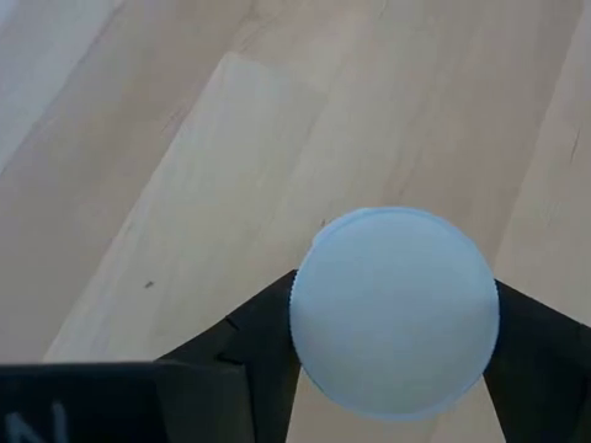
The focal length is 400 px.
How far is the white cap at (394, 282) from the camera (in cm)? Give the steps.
Physical size ≈ 4.9 cm
Opposite edges: (394, 208), (394, 419)
Size in the image = 419 - 208 = 211 px
Distance from the camera = focal length * physical size / size in the image = 400 * 4.9 / 211 = 9.3 cm
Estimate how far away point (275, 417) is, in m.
0.08
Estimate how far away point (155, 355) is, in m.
0.15
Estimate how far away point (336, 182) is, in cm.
17.6
